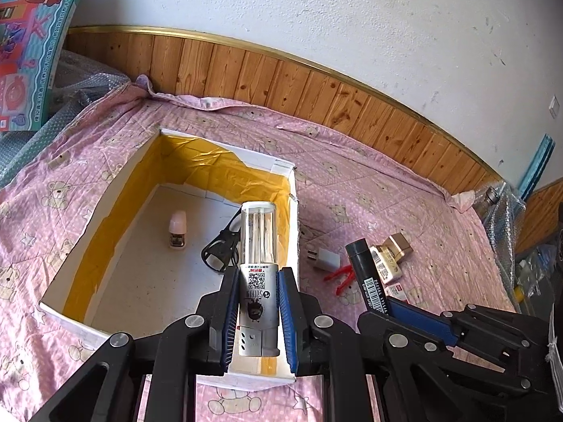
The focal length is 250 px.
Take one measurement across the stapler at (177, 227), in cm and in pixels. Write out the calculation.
Actual size ≈ 5.6 cm
Opposite edges: (177, 210), (177, 248)
Size in pixels = 248 - 210 = 38 px
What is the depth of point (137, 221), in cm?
35.8
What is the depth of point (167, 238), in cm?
35.8
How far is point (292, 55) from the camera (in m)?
0.574
